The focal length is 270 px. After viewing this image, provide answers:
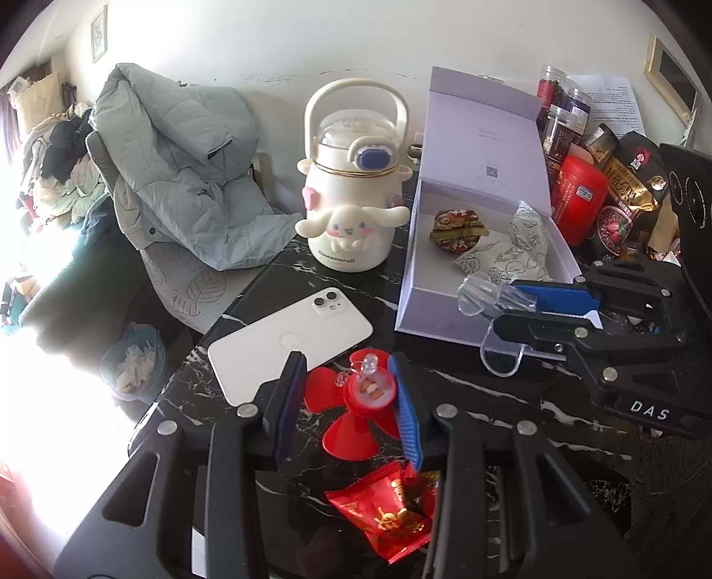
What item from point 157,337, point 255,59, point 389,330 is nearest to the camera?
point 389,330

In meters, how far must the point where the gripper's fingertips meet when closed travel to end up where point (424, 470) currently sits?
0.073

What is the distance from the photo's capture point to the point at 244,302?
277 mm

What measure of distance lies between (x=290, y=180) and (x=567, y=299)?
0.891 meters

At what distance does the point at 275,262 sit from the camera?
0.323 meters

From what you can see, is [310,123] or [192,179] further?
[192,179]

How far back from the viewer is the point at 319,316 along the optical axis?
0.259m

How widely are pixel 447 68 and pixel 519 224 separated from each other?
0.455 meters

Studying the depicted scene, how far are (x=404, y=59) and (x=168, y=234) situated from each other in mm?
739

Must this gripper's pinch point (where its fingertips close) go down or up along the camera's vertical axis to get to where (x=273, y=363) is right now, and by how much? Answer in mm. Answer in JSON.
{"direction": "down", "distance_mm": 33}

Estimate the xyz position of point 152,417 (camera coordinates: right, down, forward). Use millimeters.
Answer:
(-176, 120, 178)

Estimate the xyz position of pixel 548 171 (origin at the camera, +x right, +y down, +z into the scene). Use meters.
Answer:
(0.369, -0.208, 0.370)

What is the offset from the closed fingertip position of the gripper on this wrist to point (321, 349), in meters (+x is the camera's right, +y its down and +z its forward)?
(-0.023, 0.022, 0.104)

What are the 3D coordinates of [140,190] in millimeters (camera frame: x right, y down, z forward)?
(-477, -218, 468)

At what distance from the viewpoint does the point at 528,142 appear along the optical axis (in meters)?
0.364

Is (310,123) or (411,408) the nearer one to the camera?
(411,408)

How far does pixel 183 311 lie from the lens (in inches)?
24.12

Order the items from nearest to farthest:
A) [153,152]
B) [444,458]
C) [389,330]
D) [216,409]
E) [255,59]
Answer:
1. [444,458]
2. [216,409]
3. [389,330]
4. [153,152]
5. [255,59]

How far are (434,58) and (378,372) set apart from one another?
0.682m

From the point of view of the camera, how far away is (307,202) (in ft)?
0.808

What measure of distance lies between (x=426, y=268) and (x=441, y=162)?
0.591ft

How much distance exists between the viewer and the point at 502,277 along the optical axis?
0.860ft

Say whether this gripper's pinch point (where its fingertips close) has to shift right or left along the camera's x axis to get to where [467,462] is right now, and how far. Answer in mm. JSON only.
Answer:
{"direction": "right", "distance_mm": 31}

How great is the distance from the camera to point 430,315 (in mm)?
233

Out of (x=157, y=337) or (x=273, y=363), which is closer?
(x=273, y=363)

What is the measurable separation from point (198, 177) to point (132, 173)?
0.204 metres

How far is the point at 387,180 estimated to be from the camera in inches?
9.12
